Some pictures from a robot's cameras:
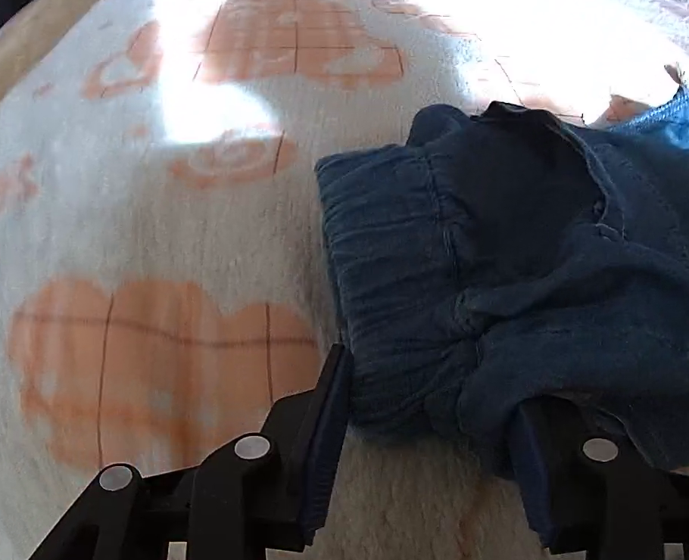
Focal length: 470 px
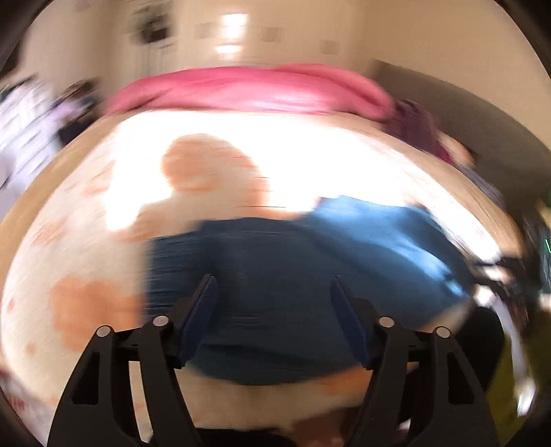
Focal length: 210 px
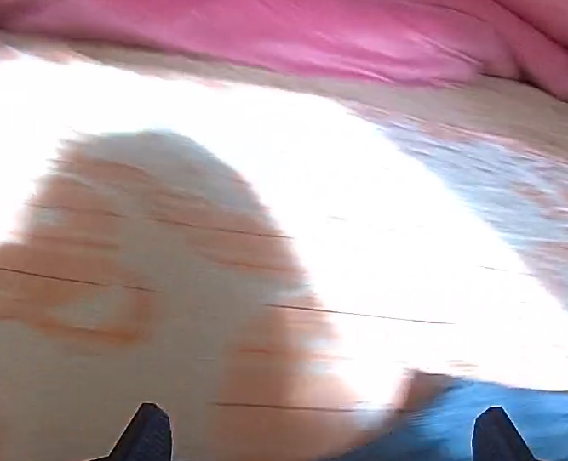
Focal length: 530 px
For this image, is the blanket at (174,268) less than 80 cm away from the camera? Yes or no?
yes

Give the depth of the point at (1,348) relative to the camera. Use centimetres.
That's 25.8 cm.

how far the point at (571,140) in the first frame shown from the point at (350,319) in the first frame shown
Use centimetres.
Just about 9.6 cm.

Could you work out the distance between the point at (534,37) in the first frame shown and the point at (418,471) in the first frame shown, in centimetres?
It's about 37.3 cm.

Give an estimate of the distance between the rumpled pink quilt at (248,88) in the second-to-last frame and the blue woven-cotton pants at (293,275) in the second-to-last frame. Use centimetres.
81.4 cm

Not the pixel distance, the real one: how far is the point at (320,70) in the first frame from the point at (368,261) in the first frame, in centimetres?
That's roughly 21.6 cm.

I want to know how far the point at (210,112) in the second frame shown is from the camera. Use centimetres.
It's 66.3 cm away.

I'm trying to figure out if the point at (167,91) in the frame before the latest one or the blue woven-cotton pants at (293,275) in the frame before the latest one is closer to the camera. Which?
the blue woven-cotton pants at (293,275) in the frame before the latest one

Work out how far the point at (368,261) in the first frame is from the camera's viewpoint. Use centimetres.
Close to 13.6 cm.

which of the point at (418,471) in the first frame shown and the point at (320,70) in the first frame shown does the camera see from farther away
That's the point at (320,70) in the first frame shown.

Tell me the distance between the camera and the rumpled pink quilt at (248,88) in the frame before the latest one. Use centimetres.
About 72.6 cm from the camera.

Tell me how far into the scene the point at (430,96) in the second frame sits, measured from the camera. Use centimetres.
110.5 cm from the camera.

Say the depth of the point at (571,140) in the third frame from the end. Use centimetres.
That's 13.9 cm.

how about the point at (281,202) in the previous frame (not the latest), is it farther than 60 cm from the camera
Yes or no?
no

